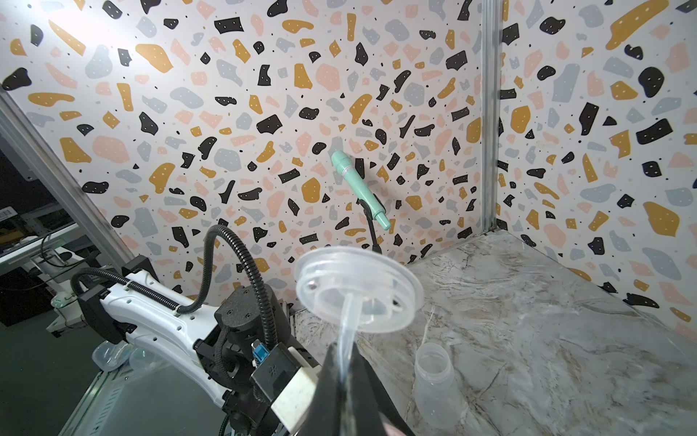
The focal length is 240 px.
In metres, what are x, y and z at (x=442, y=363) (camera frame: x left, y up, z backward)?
(-0.157, -0.216, -0.385)

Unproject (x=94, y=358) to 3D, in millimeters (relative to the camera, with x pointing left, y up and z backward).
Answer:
(692, -366, -676)

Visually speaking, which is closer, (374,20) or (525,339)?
(525,339)

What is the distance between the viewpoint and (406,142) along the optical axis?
686 mm

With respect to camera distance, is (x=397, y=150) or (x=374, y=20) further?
(x=397, y=150)

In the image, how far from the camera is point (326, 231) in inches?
28.67

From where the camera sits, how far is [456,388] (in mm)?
399

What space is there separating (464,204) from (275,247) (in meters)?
0.617

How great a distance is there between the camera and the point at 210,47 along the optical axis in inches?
20.06

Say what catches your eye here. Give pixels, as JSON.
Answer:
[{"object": "clear disc", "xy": [358, 290]}, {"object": "bare clear bottle", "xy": [433, 381]}]

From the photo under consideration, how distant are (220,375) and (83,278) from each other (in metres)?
0.295

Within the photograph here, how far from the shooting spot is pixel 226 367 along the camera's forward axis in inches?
11.41

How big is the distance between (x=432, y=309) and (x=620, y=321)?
35.1 cm

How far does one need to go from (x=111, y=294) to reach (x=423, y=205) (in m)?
0.740

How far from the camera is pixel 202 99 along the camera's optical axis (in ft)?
1.763

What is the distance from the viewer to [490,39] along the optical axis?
602 millimetres

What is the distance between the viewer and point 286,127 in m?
0.602

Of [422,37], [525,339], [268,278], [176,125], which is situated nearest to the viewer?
[525,339]
